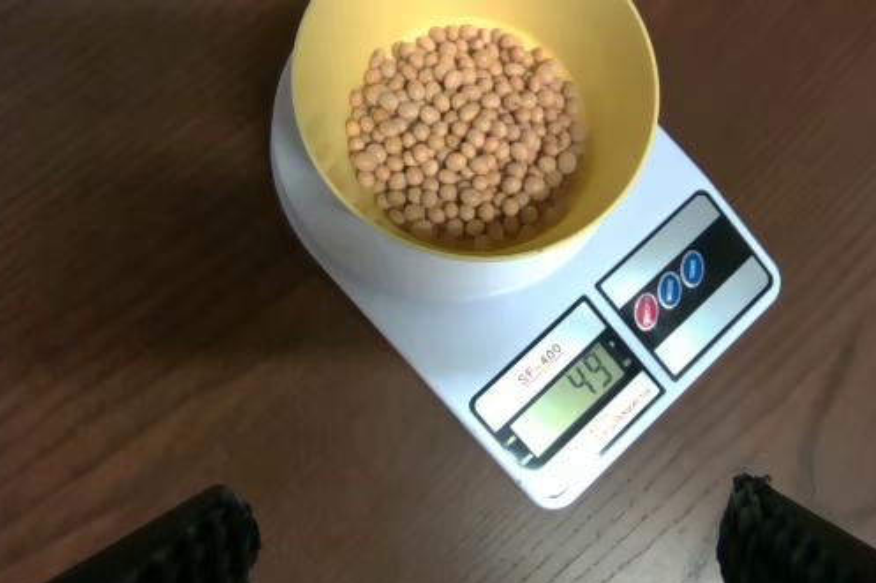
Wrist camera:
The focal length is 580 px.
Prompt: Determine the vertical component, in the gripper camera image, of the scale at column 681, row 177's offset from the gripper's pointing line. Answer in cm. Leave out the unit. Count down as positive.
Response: -1.7

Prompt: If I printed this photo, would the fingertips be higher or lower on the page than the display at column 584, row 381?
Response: lower

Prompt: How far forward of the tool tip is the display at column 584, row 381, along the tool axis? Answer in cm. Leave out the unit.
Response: 13.5

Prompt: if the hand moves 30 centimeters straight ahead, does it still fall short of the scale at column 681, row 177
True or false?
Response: false

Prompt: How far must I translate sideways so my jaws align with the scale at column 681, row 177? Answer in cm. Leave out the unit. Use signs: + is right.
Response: 8.5

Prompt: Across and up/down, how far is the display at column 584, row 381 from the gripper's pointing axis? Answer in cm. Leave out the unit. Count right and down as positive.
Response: [4.0, 5.8]

